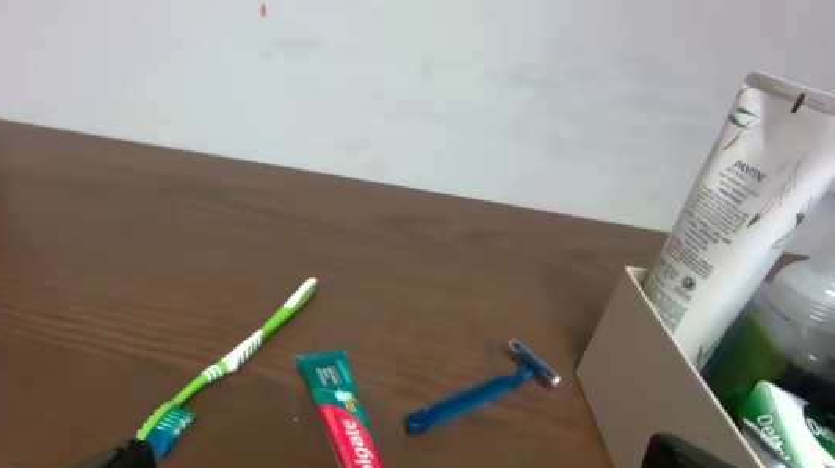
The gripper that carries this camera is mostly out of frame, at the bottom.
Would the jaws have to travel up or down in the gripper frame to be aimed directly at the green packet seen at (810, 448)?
down
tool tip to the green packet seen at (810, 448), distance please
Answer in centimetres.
20.8
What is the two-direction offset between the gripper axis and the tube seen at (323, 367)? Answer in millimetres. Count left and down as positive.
[+40, +118]
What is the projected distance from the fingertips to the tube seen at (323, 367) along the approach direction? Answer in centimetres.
19.6
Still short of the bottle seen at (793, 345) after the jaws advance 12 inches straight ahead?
No
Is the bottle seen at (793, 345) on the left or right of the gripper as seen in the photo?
right
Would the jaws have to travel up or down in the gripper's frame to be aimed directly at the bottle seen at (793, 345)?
down
